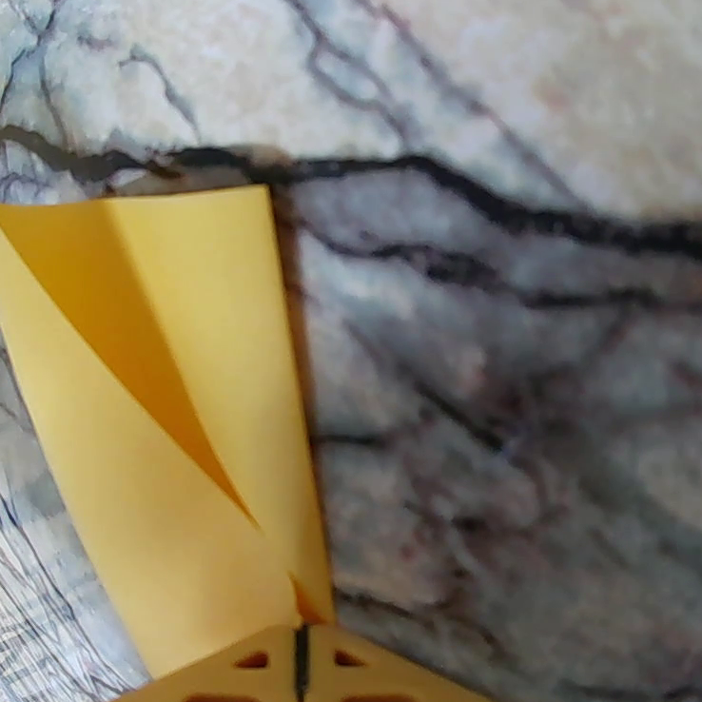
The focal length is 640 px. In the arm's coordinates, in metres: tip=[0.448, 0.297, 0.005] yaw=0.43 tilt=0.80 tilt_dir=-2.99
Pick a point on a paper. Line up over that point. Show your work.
Paper: pixel (143, 319)
Spot straight below the gripper: (322, 603)
Gap right in the picture ≈ -0.032 m
Gap up in the picture ≈ 0.041 m
Picture right, in the arm's axes = (cos(yaw), sin(yaw)) = (cos(0.43), sin(0.43)) = (0.909, 0.417)
Picture up, in the arm's axes = (-sin(yaw), cos(yaw)) = (-0.417, 0.909)
Move = gap right × picture right + gap up × picture up = -0.032 × (0.909, 0.417) + 0.041 × (-0.417, 0.909) = (-0.046, 0.024) m
Target = tip + move = (0.448, 0.297) + (-0.046, 0.024) = (0.402, 0.321) m
Length of the move = √((-0.046)² + 0.024²) = 0.052 m
Lined up before moving (within 0.02 m)? 0.052 ≥ 0.02, so no
